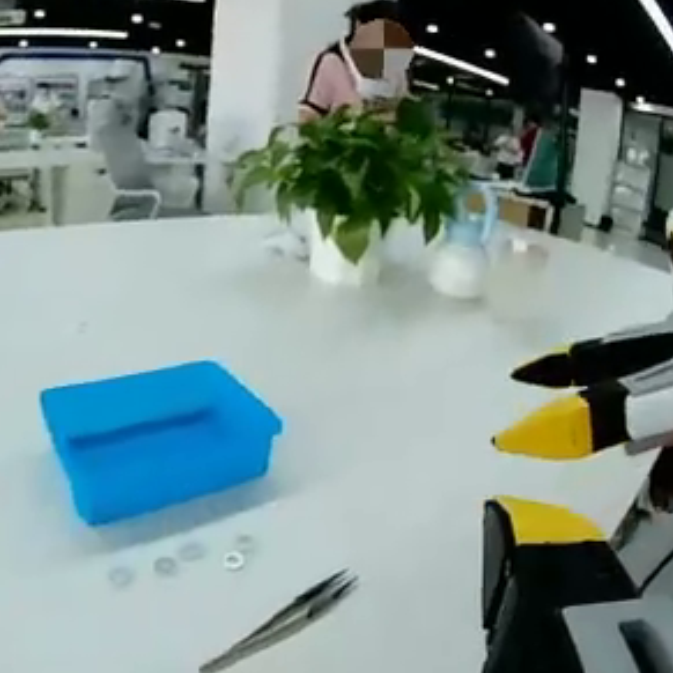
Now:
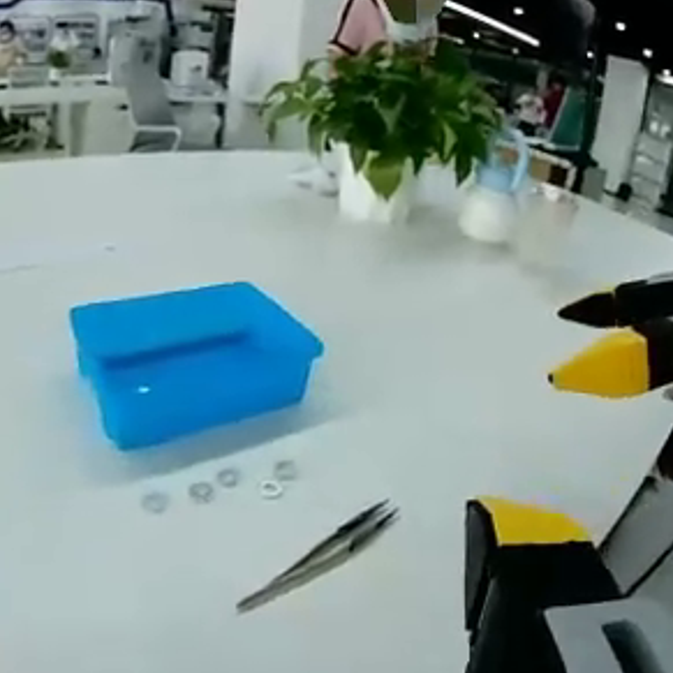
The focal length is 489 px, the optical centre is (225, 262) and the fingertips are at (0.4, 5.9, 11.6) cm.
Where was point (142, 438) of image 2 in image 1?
[110, 514]
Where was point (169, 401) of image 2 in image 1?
[136, 478]
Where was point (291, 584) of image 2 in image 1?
[252, 648]
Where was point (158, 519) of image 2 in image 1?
[124, 593]
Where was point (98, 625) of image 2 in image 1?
out of view
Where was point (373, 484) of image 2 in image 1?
[331, 555]
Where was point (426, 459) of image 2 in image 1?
[382, 526]
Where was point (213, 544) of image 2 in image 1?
[177, 616]
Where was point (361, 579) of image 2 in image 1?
[320, 644]
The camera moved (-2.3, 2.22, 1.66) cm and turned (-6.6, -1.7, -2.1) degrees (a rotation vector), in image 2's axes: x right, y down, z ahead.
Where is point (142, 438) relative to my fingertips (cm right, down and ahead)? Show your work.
Same point in image 1: (110, 514)
Lens distortion: too large to triangulate
Depth by eye ~ 31.4 cm
Right of the camera ~ -5.7 cm
Down from the camera ~ 11.9 cm
Offset = (right, down, depth) - fingertips = (-5.7, 11.9, 31.4) - (0.4, 5.9, 11.6) = (-6.1, 6.0, 19.8) cm
Between the fingers? no
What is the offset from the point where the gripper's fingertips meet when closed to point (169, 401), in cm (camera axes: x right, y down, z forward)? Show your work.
Same point in image 1: (136, 478)
Lens distortion: too large to triangulate
Depth by eye ~ 31.1 cm
Right of the camera ~ -3.7 cm
Down from the camera ~ 9.1 cm
Offset = (right, down, depth) - fingertips = (-3.7, 9.1, 31.1) - (0.4, 5.9, 11.6) = (-4.1, 3.2, 19.5) cm
Between the fingers? no
